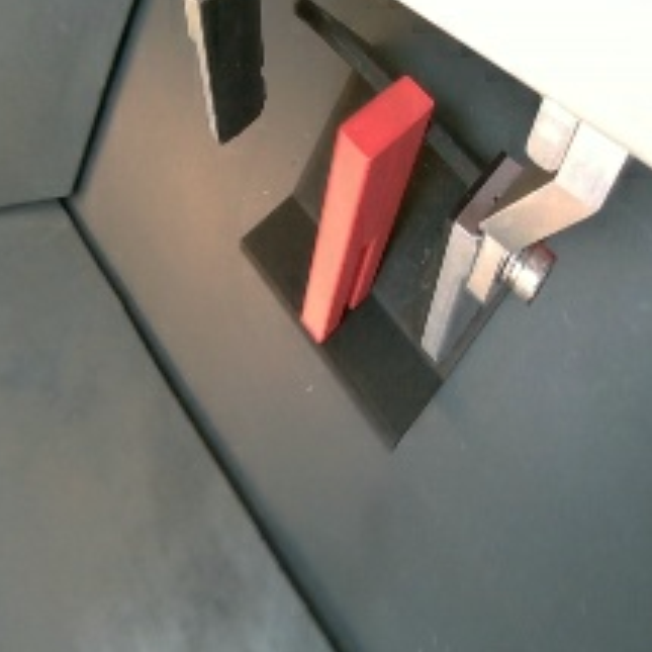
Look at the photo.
The z-distance from the camera to the spot at pixel <547, 574> is 10 inches.
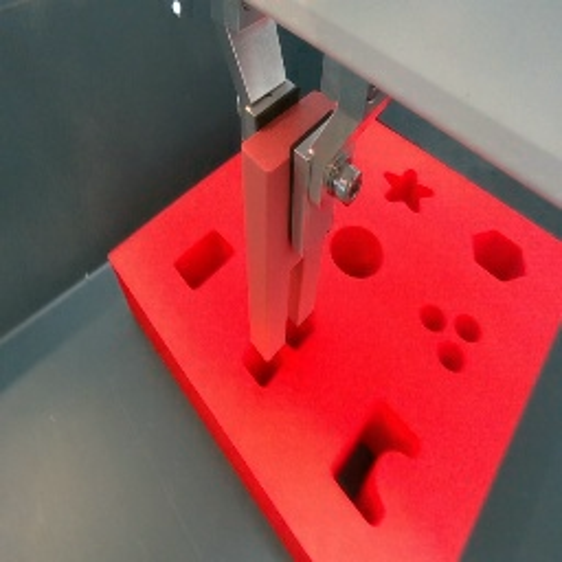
The z-distance from the camera to the spot at pixel <484, 339> is 8 inches.
